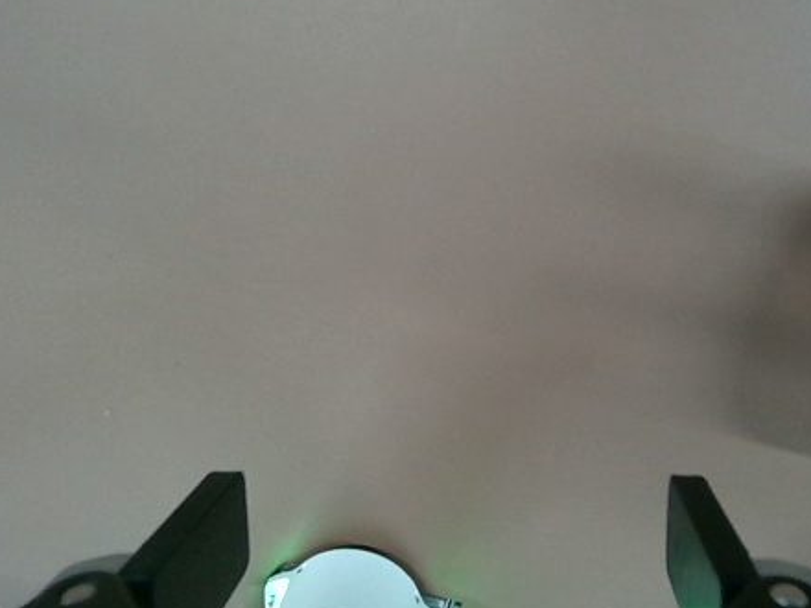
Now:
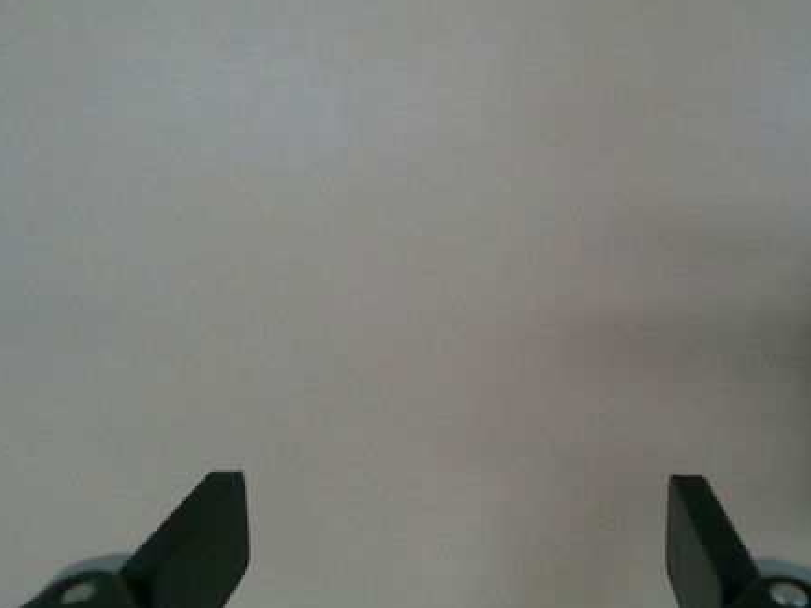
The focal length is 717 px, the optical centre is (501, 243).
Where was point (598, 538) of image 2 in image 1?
[512, 392]
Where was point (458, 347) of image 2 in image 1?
[416, 182]
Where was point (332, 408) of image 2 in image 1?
[279, 215]
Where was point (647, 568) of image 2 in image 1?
[552, 428]
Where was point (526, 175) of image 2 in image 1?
[523, 21]
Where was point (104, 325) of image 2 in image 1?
[53, 80]
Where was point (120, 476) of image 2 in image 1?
[52, 239]
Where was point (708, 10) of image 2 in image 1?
out of view
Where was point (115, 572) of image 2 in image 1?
on the gripper
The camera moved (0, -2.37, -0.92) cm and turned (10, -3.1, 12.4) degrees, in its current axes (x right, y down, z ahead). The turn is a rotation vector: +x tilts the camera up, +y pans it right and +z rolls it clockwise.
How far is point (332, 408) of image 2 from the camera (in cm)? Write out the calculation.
Same point in image 1: (279, 215)
Lens distortion: small
Corrected for the turn = (279, 215) rotated by (-10, 3.1, -12.4) degrees = (331, 384)
Disparity in y = 384 - 408 = -24 px
Pixels from centre = 384 - 243 = 141 px
Depth = (focal length × move down - pixels from centre × move ahead) / disparity = (717 × (-2.37) - 141 × (-0.92)) / (-24) = (-1699.29 - (-129.72)) / (-24) = -1569.57 / (-24) = 65.4 cm
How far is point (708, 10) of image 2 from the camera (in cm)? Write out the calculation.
Same point in image 1: out of view, so can't triangulate
Depth ≈ 58.6 cm
